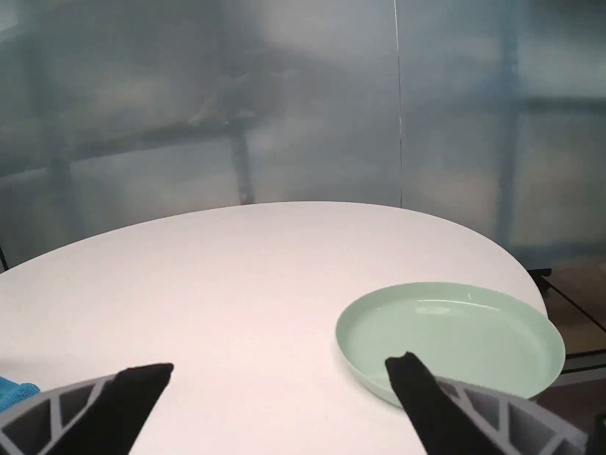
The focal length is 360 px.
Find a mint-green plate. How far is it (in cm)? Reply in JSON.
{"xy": [473, 334], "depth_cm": 31.0}
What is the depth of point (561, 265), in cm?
102.9
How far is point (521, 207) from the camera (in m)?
0.973
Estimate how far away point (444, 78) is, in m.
0.862
